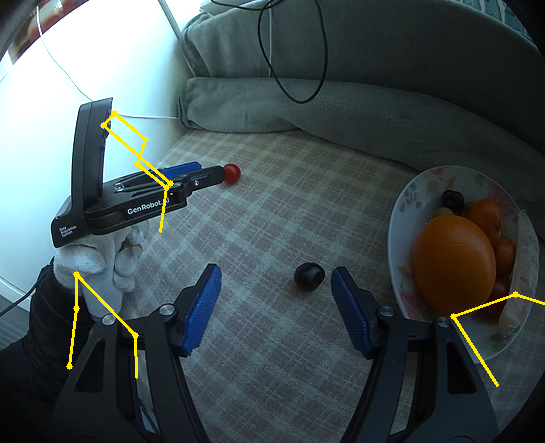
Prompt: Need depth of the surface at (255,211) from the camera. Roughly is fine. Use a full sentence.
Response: From where the picture was taken, the surface at (255,211) is about 23 cm away.

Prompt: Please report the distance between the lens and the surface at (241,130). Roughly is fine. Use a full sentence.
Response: The surface at (241,130) has a depth from the camera of 32 cm.

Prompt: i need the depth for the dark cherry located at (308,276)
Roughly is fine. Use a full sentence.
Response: From the lens, the dark cherry located at (308,276) is about 15 cm away.

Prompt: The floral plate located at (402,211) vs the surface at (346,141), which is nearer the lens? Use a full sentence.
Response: Comparing how far the floral plate located at (402,211) and the surface at (346,141) are from the camera, the nearer is the floral plate located at (402,211).

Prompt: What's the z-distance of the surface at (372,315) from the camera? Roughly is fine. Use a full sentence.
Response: Measured from the camera, the surface at (372,315) is 7 cm away.

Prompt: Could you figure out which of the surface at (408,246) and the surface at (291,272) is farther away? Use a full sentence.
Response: Of the surface at (408,246) and the surface at (291,272), the one sitting further away is the surface at (291,272).

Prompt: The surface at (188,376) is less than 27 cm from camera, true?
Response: yes

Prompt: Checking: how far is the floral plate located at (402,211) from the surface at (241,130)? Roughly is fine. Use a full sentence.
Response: The vector from the floral plate located at (402,211) to the surface at (241,130) has a length of 26 cm.

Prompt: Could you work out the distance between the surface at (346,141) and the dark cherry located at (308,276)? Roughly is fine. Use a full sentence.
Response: The surface at (346,141) and the dark cherry located at (308,276) sit about 17 cm from each other.

